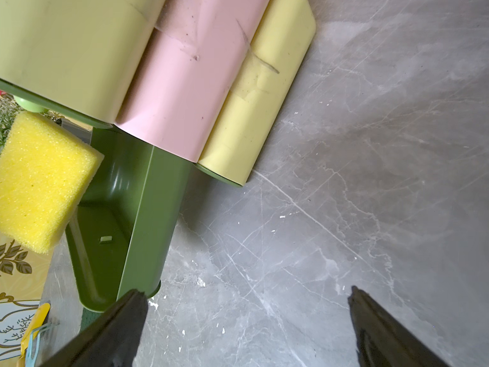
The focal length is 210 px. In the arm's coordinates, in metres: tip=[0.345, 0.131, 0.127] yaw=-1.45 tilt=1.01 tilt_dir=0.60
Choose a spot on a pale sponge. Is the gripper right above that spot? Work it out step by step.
Pale sponge: pixel (47, 166)
Spot straight below the gripper: (325, 288)
Offset right in the picture ≈ -0.172 m
Offset up in the picture ≈ 0.089 m
Picture right, in the arm's axes = (cos(yaw), sin(yaw)) = (cos(-1.45), sin(-1.45)) = (0.121, -0.993)
Picture up, in the arm's axes = (-sin(yaw), cos(yaw)) = (0.993, 0.121)
Move = offset right × picture right + offset up × picture up = -0.172 × (0.121, -0.993) + 0.089 × (0.993, 0.121) = (0.068, 0.182) m
New position = tip + move = (0.345, 0.131) + (0.068, 0.182) = (0.413, 0.313) m
Distance to move = √(0.068² + 0.182²) = 0.194 m
Lined up (within 0.02 m)? 0.194 ≥ 0.02, so no
